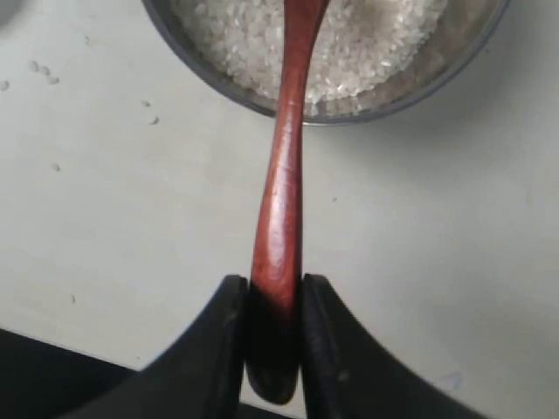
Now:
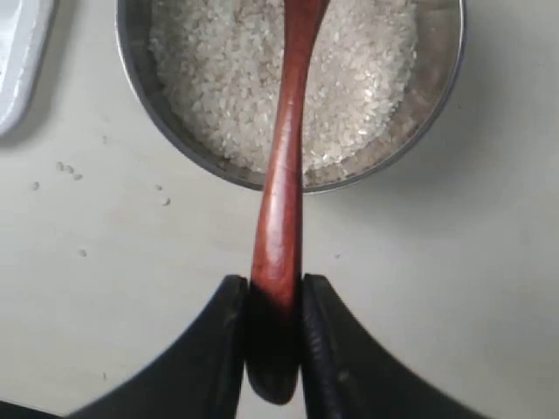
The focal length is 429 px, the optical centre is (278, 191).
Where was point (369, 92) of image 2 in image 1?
[400, 18]
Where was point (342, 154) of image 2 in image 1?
[360, 87]
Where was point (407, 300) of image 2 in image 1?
[400, 252]
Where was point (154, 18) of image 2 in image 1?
out of view
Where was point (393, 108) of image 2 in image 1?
[423, 40]
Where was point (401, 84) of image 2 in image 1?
[435, 13]
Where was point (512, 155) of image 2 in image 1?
[532, 111]
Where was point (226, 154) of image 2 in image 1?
[229, 71]
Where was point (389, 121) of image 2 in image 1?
[416, 54]
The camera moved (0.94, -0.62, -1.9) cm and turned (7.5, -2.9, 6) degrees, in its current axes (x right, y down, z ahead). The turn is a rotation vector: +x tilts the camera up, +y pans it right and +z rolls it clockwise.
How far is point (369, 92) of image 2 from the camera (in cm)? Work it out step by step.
Match in image 1: (400, 18)
Lens distortion: small
Without the rotation = (400, 18) rotated by (-7.5, 2.9, -6) degrees = (402, 66)
Shift in x = 402 - 369 = 33 px
Pixels from centre = 402 - 278 = 124 px
Depth = (focal length × move right - pixels from centre × move ahead) / shift = (429 × 0.94 - 124 × (-1.9)) / 33 = (403.26 - (-235.6)) / 33 = 638.86 / 33 = 19.4 cm
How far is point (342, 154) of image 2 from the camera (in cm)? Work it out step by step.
Match in image 1: (360, 87)
Lens distortion: small
Without the rotation = (360, 87) rotated by (-7.5, 2.9, -6) degrees = (372, 135)
Shift in x = 372 - 342 = 30 px
Pixels from centre = 372 - 278 = 94 px
Depth = (focal length × move right - pixels from centre × move ahead) / shift = (429 × 0.94 - 94 × (-1.9)) / 30 = (403.26 - (-178.6)) / 30 = 581.86 / 30 = 19.4 cm
